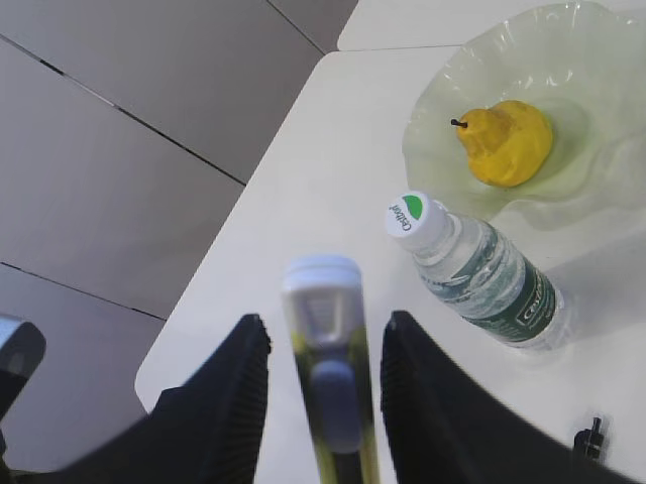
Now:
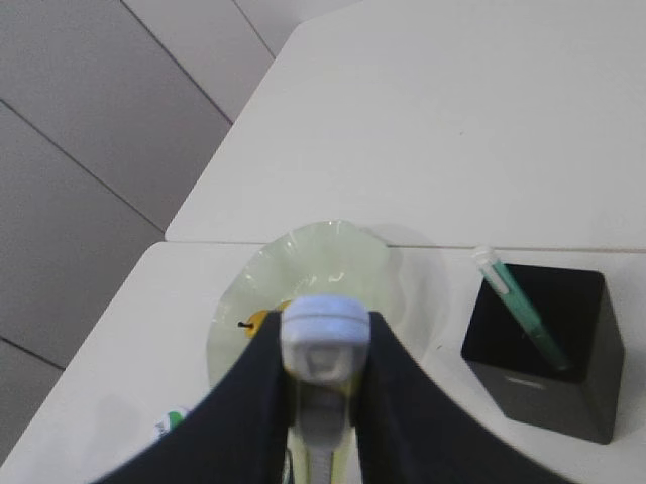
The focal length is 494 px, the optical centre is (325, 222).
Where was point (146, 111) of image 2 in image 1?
out of view
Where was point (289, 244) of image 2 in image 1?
[502, 37]
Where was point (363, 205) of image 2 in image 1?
out of view
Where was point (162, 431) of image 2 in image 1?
[397, 211]
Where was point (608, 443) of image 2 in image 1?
out of view
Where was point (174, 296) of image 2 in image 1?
[353, 107]
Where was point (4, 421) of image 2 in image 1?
[195, 222]
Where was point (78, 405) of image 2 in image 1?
[266, 206]
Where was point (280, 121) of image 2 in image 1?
out of view
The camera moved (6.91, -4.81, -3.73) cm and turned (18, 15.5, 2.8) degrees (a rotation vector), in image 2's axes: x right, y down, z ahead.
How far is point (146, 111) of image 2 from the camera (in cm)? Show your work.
Same point in image 1: out of view, so can't triangulate
Depth: about 137.5 cm
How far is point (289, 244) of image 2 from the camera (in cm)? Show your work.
Same point in image 1: (502, 37)
Lens distortion: small
With the camera's turn undone = (502, 37) rotated by (-18, -15.5, -2.8) degrees = (350, 202)
Shift in x = 350 - 289 = 61 px
Pixels from centre = 350 - 325 = 25 px
Depth = (focal length * move right - pixels from centre * move ahead) / shift = (494 * 6.91 - 25 * (-3.73)) / 61 = (3413.54 - (-93.25)) / 61 = 3506.79 / 61 = 57.5 cm
